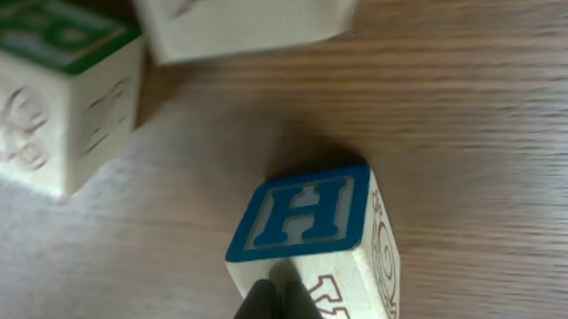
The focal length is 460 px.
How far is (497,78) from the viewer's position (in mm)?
95

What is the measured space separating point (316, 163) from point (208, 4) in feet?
0.175

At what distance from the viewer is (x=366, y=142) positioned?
0.109m

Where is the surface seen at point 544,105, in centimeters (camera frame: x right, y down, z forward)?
(5.4, -1.1, 9.6)

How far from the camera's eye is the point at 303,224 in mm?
99

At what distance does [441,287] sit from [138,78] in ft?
0.318

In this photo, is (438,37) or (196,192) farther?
(196,192)

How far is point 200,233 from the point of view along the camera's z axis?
13.7 centimetres

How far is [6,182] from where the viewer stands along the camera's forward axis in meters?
0.145

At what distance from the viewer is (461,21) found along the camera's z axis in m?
0.090

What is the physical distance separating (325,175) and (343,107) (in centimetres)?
1.8

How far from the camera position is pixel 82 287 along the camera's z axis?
165 millimetres

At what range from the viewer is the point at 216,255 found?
141 millimetres

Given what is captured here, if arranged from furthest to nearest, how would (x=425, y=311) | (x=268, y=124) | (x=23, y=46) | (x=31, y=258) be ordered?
(x=31, y=258) → (x=425, y=311) → (x=268, y=124) → (x=23, y=46)

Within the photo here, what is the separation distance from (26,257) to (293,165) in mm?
110

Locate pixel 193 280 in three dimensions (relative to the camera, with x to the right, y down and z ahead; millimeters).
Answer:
(-29, 38, 149)

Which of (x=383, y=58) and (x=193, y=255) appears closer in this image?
(x=383, y=58)

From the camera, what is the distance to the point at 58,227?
15.0 cm

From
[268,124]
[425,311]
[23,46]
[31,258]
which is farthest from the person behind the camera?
[31,258]

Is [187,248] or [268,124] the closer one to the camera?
[268,124]

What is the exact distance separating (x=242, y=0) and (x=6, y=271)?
15.2cm

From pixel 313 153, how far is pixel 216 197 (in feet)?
0.106

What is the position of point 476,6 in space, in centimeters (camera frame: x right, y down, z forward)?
(3.7, -3.0, 8.8)
